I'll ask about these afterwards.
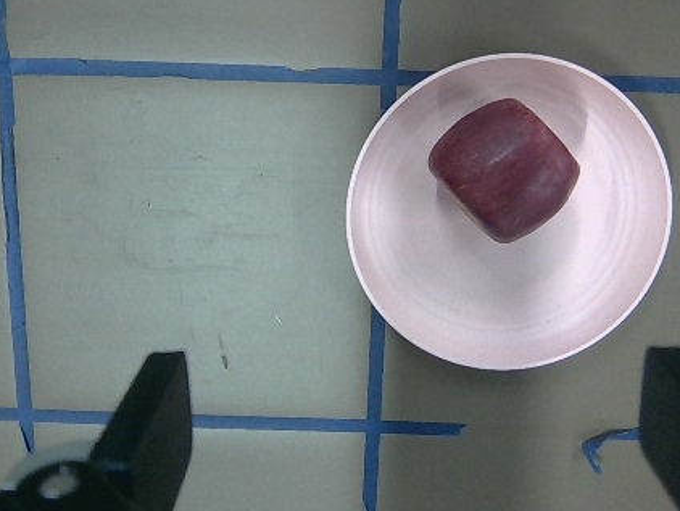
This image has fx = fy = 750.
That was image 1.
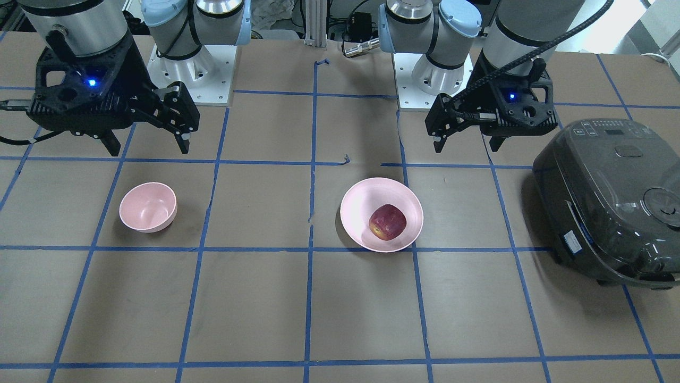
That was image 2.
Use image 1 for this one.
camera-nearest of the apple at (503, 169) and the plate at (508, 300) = the apple
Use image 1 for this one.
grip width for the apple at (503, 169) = 7.4 cm
